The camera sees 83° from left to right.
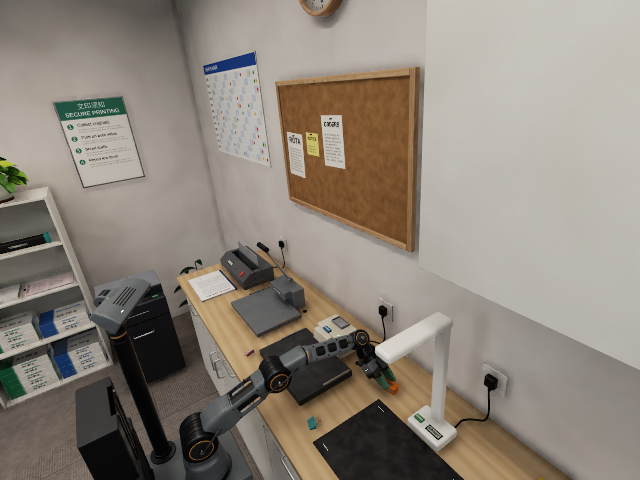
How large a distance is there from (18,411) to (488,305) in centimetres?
314.2

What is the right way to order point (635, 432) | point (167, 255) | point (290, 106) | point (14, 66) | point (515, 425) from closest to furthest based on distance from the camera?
point (635, 432)
point (515, 425)
point (290, 106)
point (14, 66)
point (167, 255)

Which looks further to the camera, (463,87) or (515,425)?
(515,425)

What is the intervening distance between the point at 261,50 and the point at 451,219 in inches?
60.27

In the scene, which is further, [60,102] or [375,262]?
[60,102]

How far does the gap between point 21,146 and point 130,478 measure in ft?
8.134

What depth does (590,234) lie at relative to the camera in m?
0.516

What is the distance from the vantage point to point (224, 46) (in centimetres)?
217.7

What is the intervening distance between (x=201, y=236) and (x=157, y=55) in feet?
4.924

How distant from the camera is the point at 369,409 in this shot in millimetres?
1283

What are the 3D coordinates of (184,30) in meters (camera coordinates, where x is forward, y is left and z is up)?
(2.704, 1.017, 1.572)

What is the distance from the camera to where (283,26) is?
1.587 m

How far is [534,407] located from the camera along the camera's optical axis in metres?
1.060

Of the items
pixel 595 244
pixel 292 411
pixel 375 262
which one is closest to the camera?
pixel 595 244

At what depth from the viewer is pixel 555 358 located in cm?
96.0

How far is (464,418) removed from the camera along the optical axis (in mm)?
1224

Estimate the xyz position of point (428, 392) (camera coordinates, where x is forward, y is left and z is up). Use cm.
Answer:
(133.5, -40.2, -56.5)

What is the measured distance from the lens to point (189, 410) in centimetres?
240.5

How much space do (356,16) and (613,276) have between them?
3.617 feet

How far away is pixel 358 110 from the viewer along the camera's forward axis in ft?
4.305

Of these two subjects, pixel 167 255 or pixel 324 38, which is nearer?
pixel 324 38

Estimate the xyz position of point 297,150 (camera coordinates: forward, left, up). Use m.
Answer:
(1.767, 0.110, 0.439)

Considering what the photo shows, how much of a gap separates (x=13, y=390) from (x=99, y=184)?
5.245 ft
